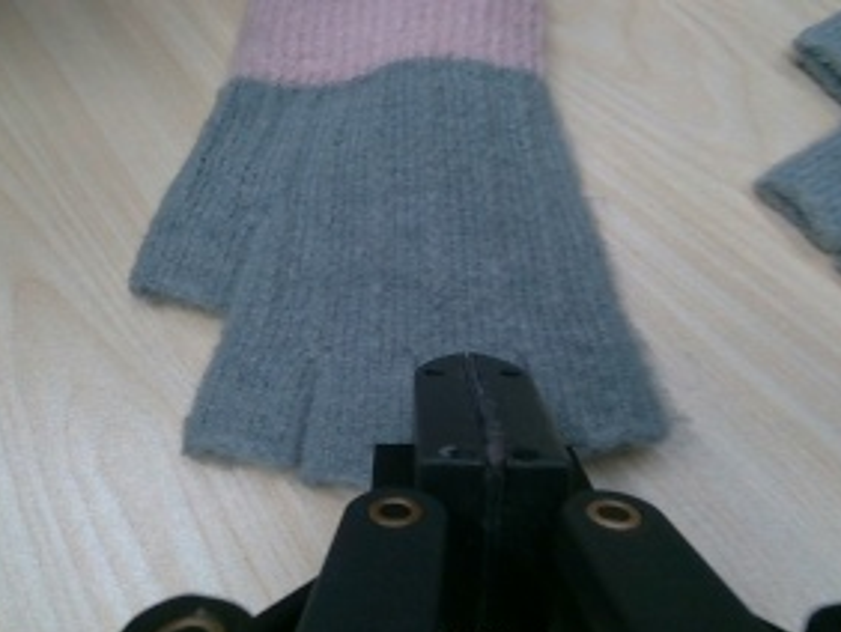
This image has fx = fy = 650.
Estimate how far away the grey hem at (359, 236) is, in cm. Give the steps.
Physical span ≈ 11.1 cm
Edge pixels: (133, 268), (588, 204)
Span in pixels = √((588 − 133)² + (268 − 204)²) = 459 px
Distance from the camera = focal length × physical span / span in pixels = 650 × 11.1 / 459 = 15.7 cm
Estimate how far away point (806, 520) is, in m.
0.122
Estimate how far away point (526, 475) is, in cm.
7.4
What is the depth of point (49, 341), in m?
0.155
